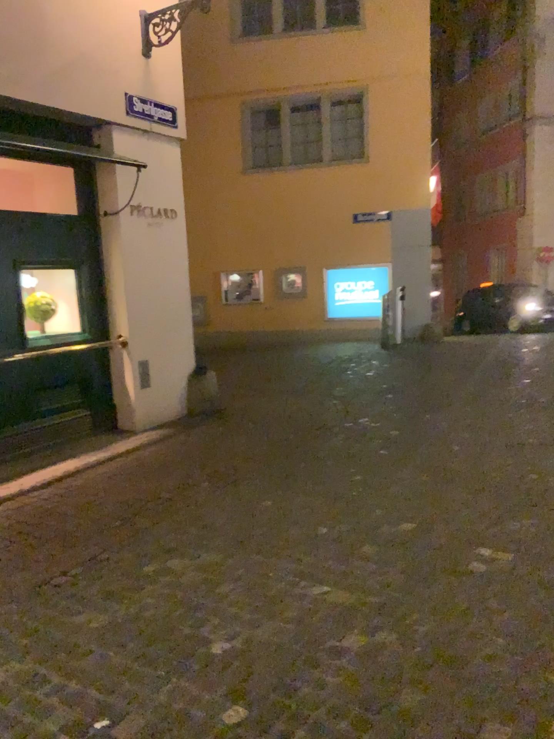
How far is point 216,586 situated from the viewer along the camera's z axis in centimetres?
308

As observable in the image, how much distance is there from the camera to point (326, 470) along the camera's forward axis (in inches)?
188

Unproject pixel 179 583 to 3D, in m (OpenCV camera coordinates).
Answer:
(-0.49, 1.13, 3.14)

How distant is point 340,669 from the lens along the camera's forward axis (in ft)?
7.79

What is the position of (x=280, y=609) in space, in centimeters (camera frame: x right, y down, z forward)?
(2, 113, 282)

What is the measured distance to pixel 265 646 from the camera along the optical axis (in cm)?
255

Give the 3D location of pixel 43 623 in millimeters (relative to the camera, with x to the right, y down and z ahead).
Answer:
(-1083, 1220, 2873)

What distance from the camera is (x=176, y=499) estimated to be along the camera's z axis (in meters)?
4.37

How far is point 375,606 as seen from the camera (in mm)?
2793

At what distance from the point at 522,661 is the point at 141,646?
154 centimetres

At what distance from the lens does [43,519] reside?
414cm

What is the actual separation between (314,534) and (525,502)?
136 cm

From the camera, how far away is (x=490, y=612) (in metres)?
2.70

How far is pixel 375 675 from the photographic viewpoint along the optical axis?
2.33 m

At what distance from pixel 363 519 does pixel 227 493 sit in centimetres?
109
